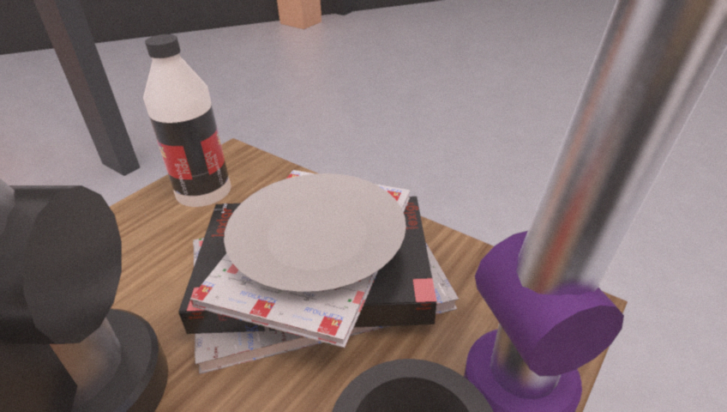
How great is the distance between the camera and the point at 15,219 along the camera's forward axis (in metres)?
0.249

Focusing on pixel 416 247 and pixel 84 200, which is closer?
pixel 84 200

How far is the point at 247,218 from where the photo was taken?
1.428ft

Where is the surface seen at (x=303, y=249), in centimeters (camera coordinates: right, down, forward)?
(-5.1, 3.7, 41.4)

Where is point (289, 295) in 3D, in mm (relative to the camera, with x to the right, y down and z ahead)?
(-57, 69, 379)

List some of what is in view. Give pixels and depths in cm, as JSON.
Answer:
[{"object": "plate", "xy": [315, 232], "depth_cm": 43.1}]

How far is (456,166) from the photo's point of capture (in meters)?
1.791

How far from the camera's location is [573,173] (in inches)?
9.15

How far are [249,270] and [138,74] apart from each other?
2541 mm

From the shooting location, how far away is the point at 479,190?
167.1cm

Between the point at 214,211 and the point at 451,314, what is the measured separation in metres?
0.246

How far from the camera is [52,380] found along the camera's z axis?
29.6 cm

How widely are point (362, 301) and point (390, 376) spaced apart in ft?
0.237

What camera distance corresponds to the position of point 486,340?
0.361 metres

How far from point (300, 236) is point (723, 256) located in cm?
144.7

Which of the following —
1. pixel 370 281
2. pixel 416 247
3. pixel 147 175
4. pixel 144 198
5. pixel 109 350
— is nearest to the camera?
pixel 109 350

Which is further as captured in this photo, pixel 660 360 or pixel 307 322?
pixel 660 360

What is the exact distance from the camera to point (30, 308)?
0.244 metres
